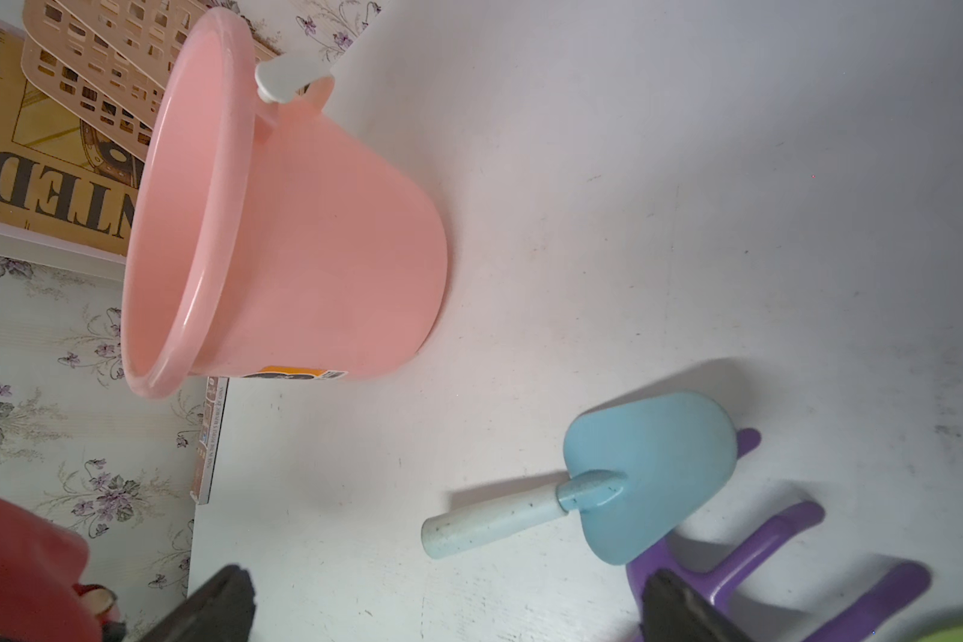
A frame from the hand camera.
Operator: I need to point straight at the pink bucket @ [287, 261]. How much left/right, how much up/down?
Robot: Move 8.3 cm left and 3.4 cm up to align with the pink bucket.
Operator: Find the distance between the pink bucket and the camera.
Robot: Its depth is about 21.8 cm.
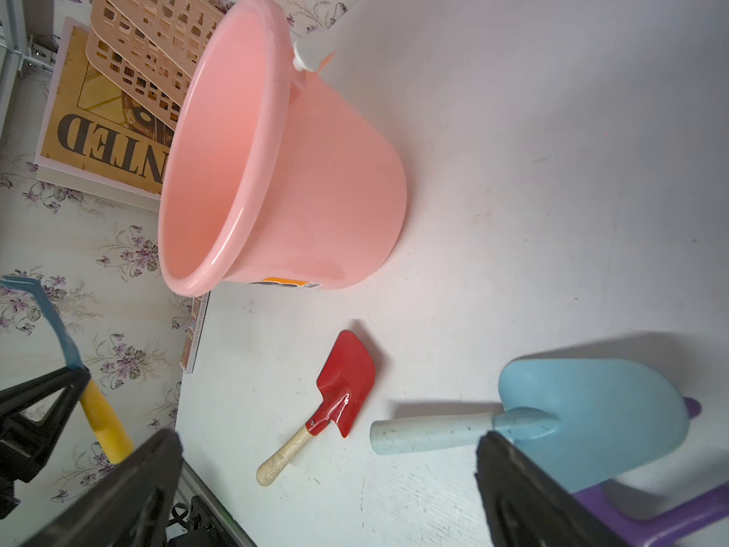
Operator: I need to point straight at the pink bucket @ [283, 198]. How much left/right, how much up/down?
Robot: Move 2.7 cm left and 3.8 cm up to align with the pink bucket.
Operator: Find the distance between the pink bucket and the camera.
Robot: Its depth is about 20.3 cm.
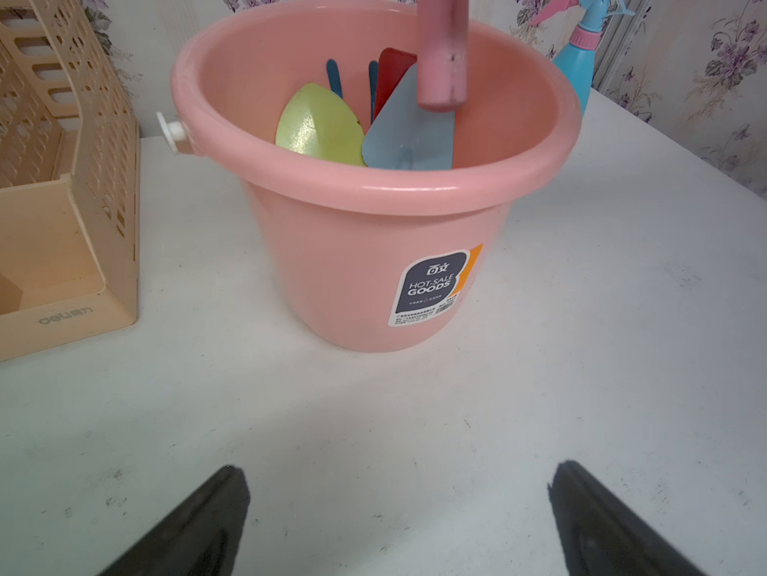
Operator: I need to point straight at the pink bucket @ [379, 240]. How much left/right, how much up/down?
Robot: Move 1.0 cm left and 3.7 cm up to align with the pink bucket.
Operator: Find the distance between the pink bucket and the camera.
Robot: Its depth is about 15.8 cm.
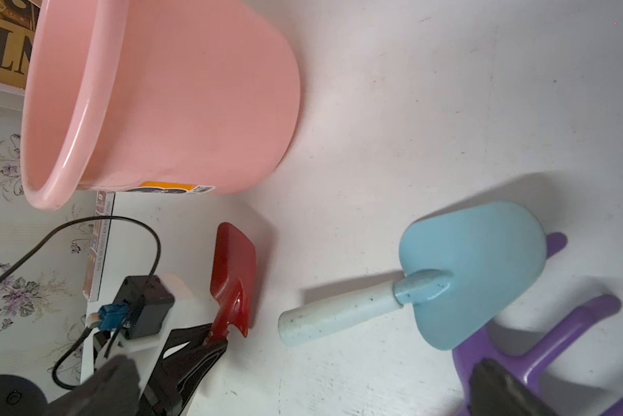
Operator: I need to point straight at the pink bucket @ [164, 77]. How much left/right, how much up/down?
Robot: Move 8.4 cm left and 4.5 cm up to align with the pink bucket.
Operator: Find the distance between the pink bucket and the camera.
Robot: Its depth is about 21.5 cm.
